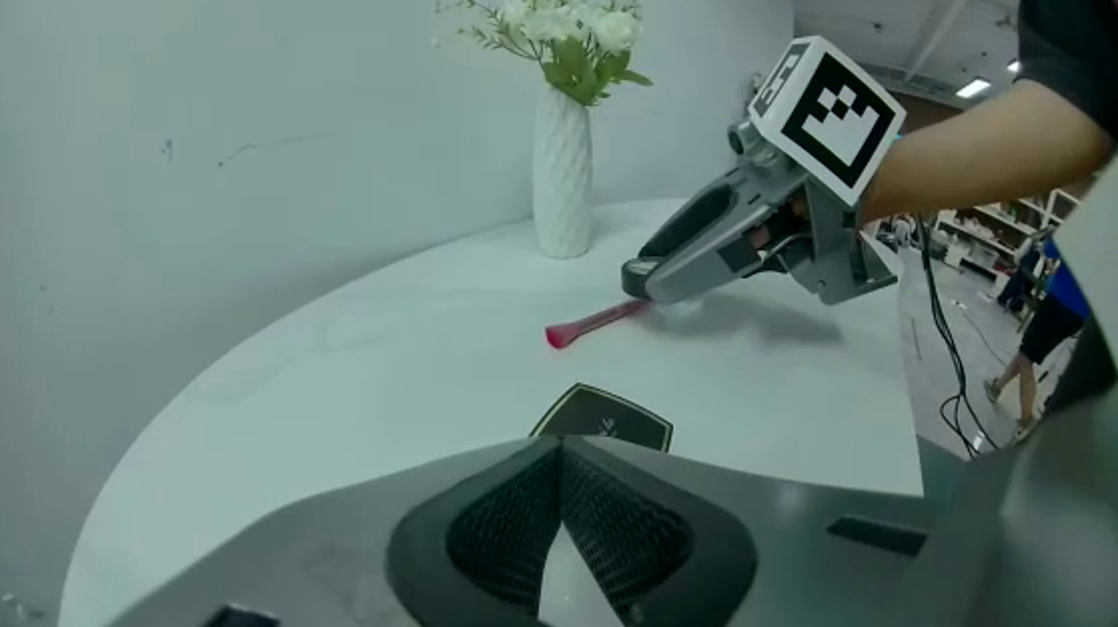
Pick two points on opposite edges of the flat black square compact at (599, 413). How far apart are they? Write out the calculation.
Actual size ≈ 6.5 cm
Opposite edges: (550, 408), (668, 422)
Size in pixels = √((668 − 550)² + (422 − 408)²) = 119 px
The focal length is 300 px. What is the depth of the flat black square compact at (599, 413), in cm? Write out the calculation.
Depth = focal length × actual size ÷ size in pixels = 300 × 6.5 ÷ 119 = 16.4 cm
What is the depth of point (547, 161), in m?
0.31
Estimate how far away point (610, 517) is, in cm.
7.6
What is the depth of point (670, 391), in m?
0.19
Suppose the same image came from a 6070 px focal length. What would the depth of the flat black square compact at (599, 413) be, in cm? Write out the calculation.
Depth = focal length × actual size ÷ size in pixels = 6070 × 6.5 ÷ 119 = 331.6 cm
